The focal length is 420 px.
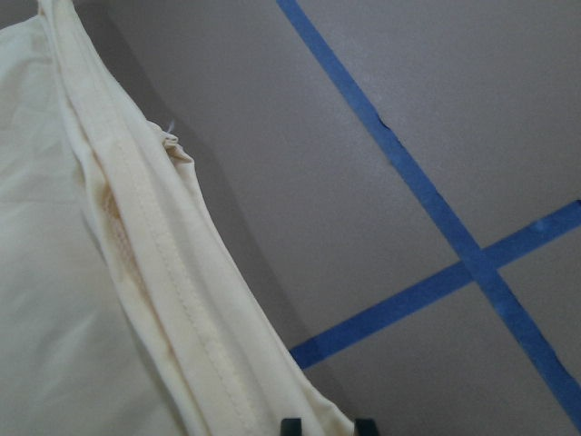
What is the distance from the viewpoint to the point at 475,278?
175 millimetres

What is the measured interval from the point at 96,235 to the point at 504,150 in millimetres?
198

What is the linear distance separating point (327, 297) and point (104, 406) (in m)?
0.107

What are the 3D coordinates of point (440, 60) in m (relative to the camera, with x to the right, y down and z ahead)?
(0.078, -0.082, 0.219)

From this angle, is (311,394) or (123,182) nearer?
(311,394)

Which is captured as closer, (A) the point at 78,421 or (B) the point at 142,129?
(A) the point at 78,421

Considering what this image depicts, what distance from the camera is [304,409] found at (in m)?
0.158

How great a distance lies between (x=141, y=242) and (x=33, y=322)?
6.9cm

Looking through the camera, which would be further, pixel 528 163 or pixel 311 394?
pixel 528 163

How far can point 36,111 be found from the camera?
0.795ft

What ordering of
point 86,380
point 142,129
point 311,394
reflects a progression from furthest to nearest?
point 142,129
point 86,380
point 311,394

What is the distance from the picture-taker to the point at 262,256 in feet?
0.646

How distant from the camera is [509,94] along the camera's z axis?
0.205m

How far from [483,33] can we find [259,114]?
12.6cm

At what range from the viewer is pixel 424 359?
16.7cm

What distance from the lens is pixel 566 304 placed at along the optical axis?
164 millimetres

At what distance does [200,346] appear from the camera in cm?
17.2

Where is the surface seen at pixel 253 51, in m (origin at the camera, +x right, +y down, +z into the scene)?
(-0.022, -0.097, 0.246)

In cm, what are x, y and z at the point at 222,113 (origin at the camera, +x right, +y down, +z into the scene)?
(-3.8, -5.8, 23.3)

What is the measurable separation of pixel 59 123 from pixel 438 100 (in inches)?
8.13

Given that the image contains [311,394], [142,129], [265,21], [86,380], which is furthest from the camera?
[265,21]

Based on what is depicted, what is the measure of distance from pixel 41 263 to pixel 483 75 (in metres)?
0.240

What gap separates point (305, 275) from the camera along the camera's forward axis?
0.622 feet
